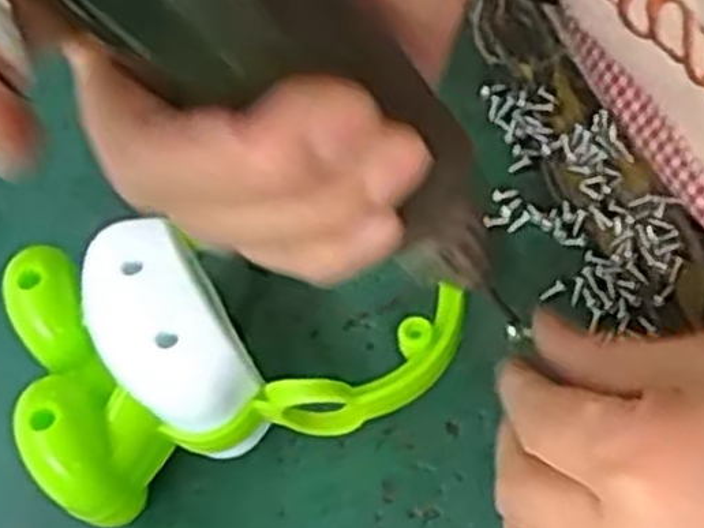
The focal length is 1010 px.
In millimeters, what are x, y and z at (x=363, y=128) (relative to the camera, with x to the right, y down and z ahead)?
(3, -25, 191)

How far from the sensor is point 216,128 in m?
0.19

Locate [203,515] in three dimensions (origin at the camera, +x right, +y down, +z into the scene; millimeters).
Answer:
(-43, 75, 305)

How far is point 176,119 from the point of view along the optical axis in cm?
19.0

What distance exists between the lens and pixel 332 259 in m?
0.21

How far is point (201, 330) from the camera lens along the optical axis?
0.924ft

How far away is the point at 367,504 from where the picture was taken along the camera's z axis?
0.29m

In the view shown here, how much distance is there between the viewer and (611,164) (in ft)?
1.09

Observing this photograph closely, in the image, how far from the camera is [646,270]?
1.017 feet

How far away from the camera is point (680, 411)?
8.07 inches

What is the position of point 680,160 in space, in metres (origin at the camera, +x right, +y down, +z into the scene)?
(0.089, -0.028, 0.266)

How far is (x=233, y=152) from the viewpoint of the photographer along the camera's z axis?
0.19 m
